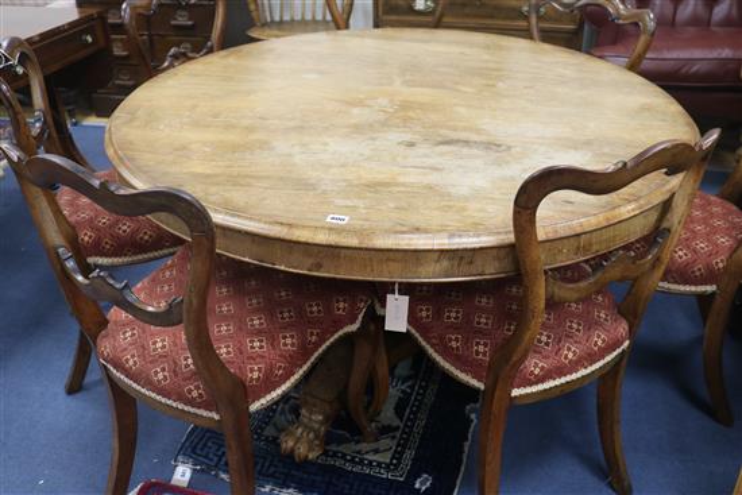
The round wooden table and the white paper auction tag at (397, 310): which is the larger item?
The round wooden table, I'd say.
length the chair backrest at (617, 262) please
Looks like 0.60 m.
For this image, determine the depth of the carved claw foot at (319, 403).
Close to 2.29 m.
